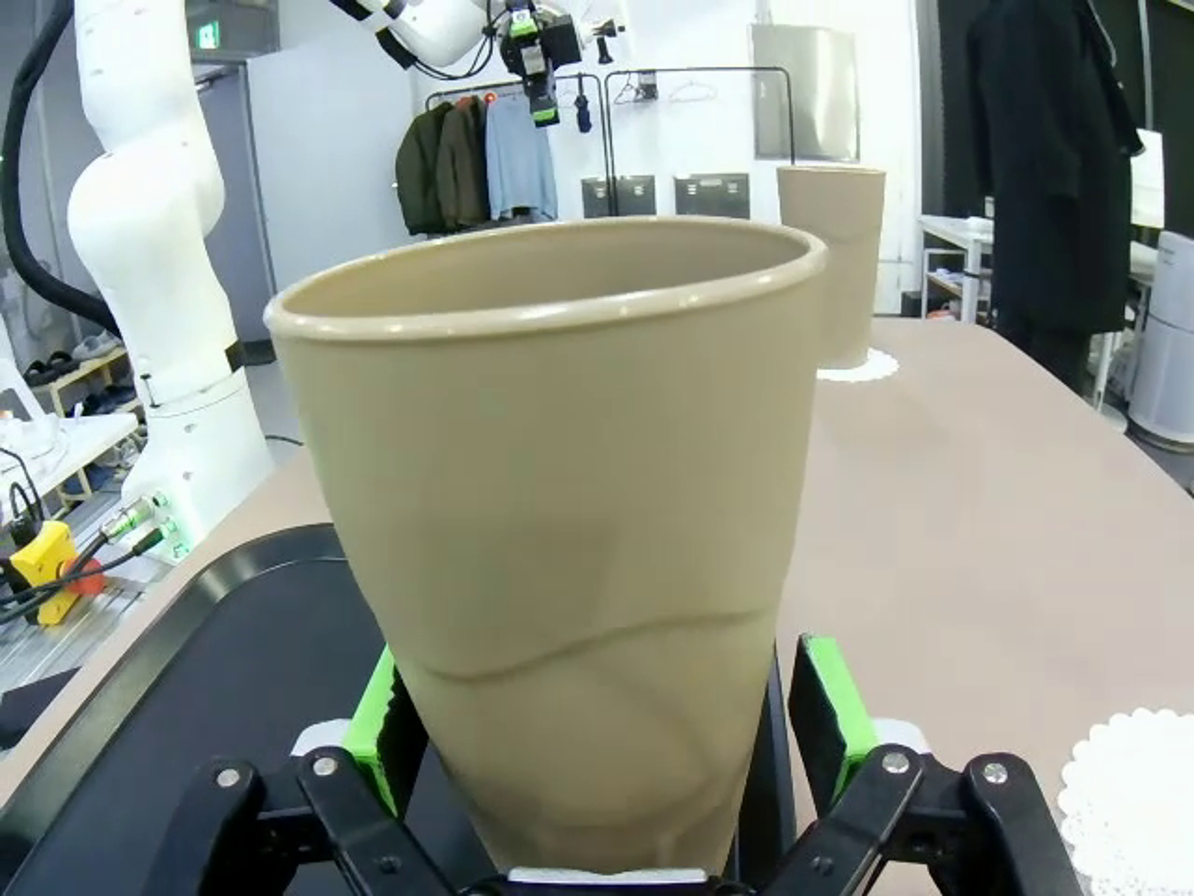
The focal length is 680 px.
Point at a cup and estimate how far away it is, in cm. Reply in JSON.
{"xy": [579, 542], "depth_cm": 7.0}
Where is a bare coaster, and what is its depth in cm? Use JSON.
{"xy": [1129, 794], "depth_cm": 15.2}
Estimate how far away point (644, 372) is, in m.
0.061
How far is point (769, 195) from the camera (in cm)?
359.5
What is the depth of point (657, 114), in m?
3.435
